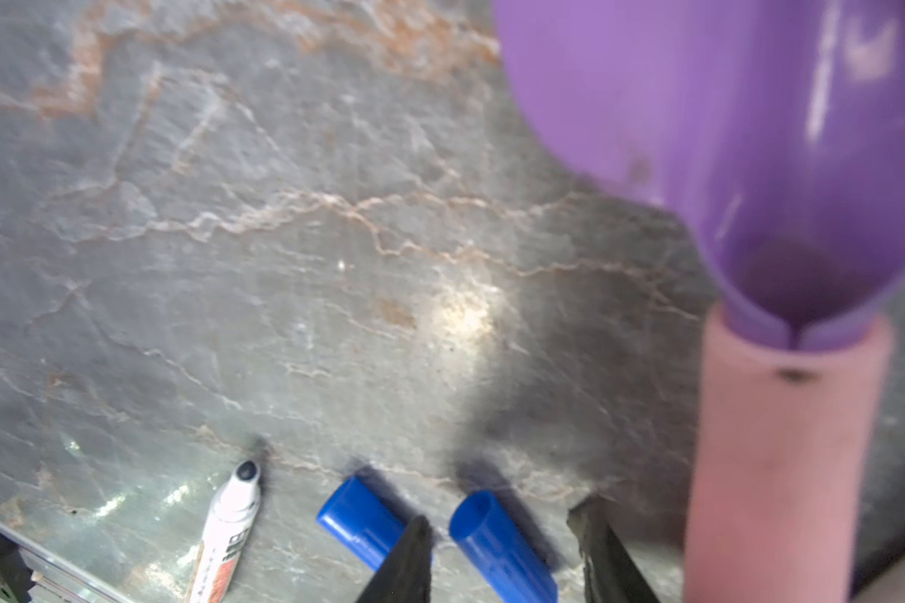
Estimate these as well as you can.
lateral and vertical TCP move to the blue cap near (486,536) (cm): 0.4 to the left, 0.1 up
